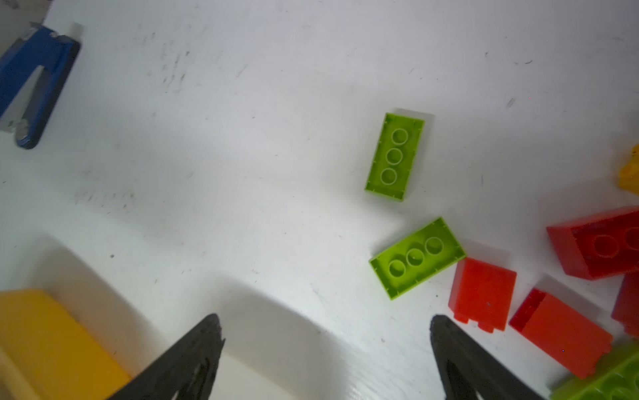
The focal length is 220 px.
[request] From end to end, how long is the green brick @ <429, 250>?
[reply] 2.5 inches
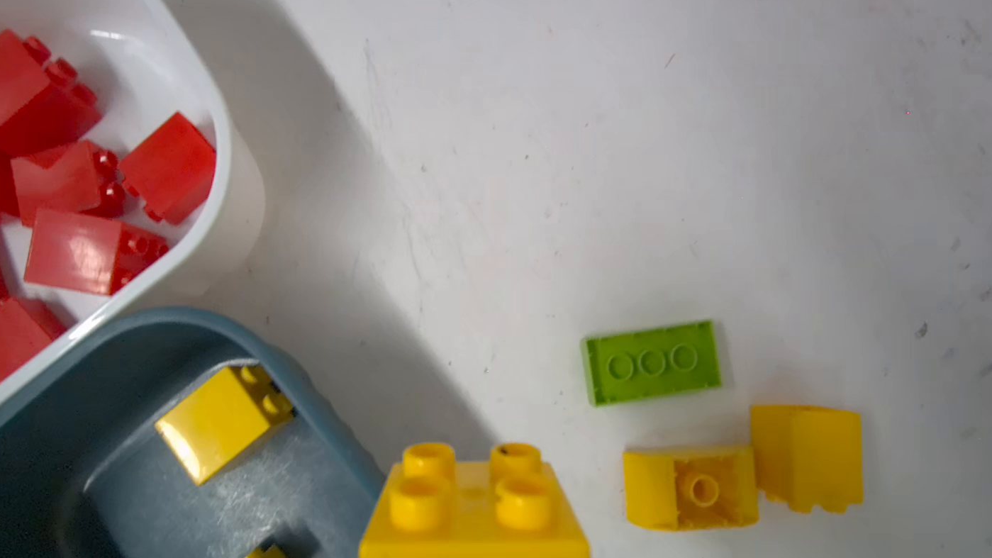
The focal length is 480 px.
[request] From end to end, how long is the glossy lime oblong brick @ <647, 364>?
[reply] 2.6 inches
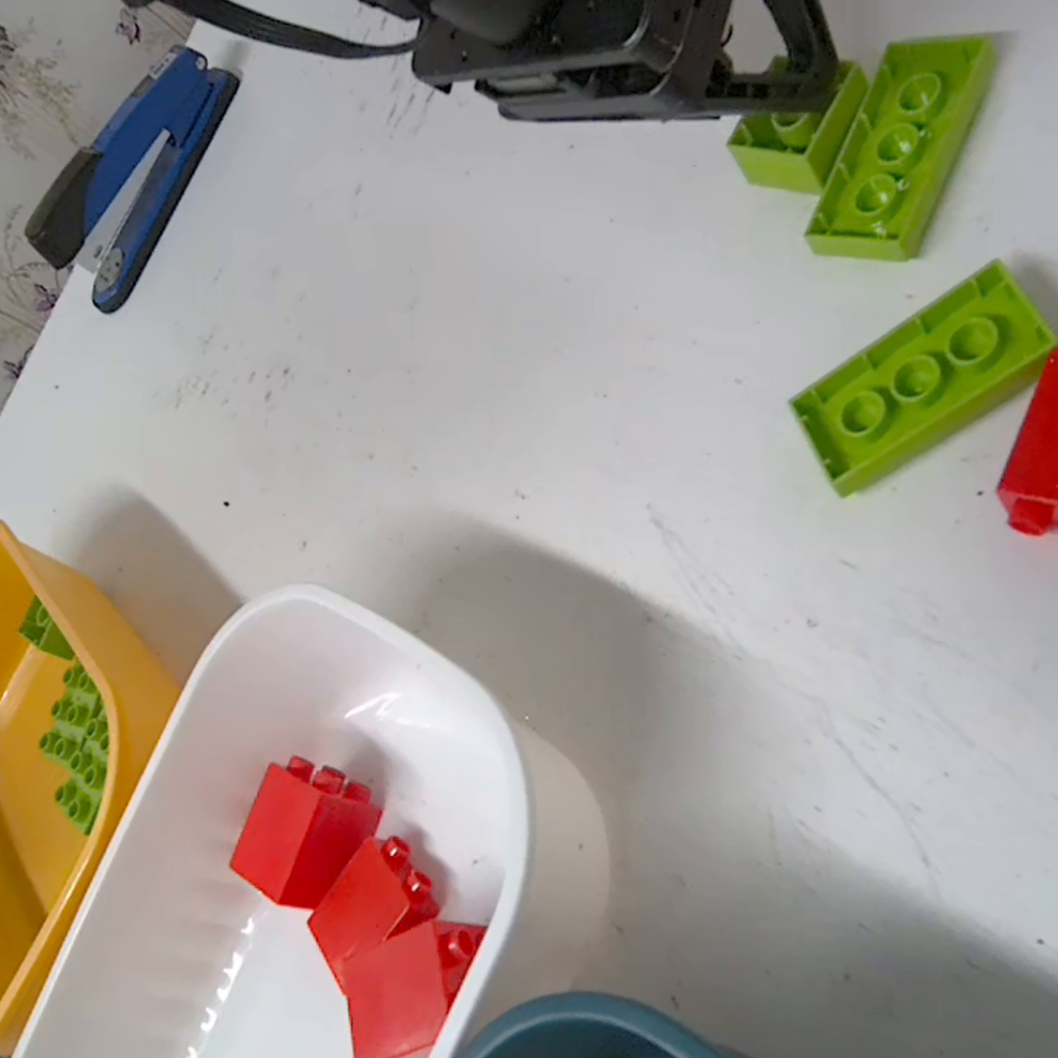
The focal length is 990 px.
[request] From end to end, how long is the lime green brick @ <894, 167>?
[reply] 2.8 inches
